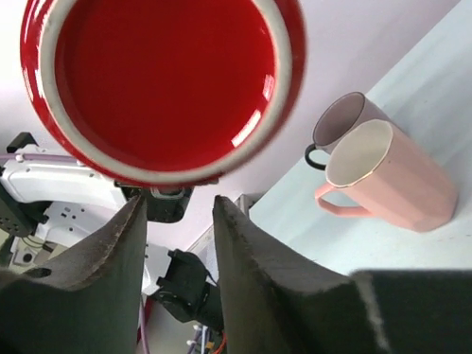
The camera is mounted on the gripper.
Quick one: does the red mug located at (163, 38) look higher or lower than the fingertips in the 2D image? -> Higher.
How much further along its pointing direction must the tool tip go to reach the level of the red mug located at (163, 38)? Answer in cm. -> 2.0
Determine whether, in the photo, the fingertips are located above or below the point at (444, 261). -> Above.
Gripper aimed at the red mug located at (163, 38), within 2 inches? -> No.
